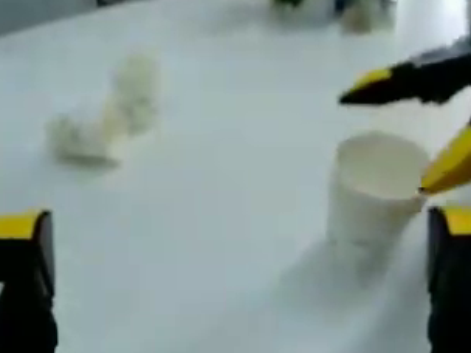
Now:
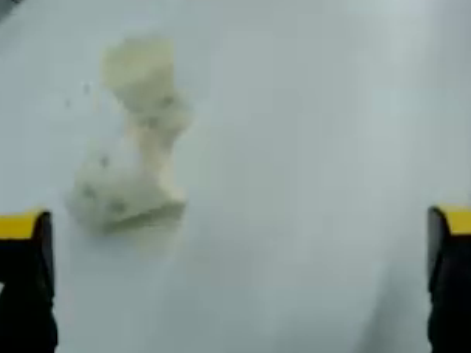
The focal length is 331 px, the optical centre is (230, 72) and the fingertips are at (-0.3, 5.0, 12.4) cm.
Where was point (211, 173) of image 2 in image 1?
[145, 157]
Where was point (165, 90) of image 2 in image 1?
[144, 92]
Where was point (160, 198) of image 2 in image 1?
[102, 149]
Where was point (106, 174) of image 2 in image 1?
[78, 116]
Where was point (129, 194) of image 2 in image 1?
[84, 133]
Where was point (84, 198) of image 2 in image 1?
[57, 124]
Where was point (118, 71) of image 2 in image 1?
[122, 67]
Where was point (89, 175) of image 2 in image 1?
[69, 114]
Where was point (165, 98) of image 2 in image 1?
[142, 97]
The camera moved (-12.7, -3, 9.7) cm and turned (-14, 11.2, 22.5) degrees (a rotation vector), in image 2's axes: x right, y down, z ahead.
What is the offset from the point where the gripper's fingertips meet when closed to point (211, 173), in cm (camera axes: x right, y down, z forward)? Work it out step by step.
Match in image 1: (145, 157)
Lens distortion: small
Corrected for the turn = (145, 157) rotated by (14, -11.2, -22.5) degrees = (104, 118)
Shift in x = 104 - 211 = -107 px
Pixels from centre = 104 - 230 = -126 px
Depth = (focal length * move right - pixels from centre * move ahead) / shift = (331 * (-12.7) - (-126) * 9.7) / (-107) = (-4203.7 - (-1222.2)) / (-107) = -2981.5 / (-107) = 27.9 cm
Right of the camera ~ -1.7 cm
Down from the camera ~ 8.8 cm
From the fingertips = (right, down, depth) - fingertips = (-1.7, 8.8, 27.9) - (-0.3, 5.0, 12.4) = (-1.4, 3.8, 15.5) cm
Is that point where the fingertips would close? no
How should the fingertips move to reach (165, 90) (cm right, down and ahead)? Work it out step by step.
Match in image 1: (144, 92)
Lens distortion: small
Corrected for the turn = (144, 92) rotated by (14, -11.2, -22.5) degrees = (71, 58)
Shift in x = 71 - 165 = -94 px
Pixels from centre = 71 - 230 = -159 px
Depth = (focal length * move right - pixels from centre * move ahead) / shift = (331 * (-12.7) - (-159) * 9.7) / (-94) = (-4203.7 - (-1542.3)) / (-94) = -2661.4 / (-94) = 28.3 cm
Right of the camera ~ -5.7 cm
Down from the camera ~ 1.6 cm
From the fingertips = (right, down, depth) - fingertips = (-5.7, 1.6, 28.3) - (-0.3, 5.0, 12.4) = (-5.4, -3.4, 15.9) cm
Is that point where the fingertips would close? no
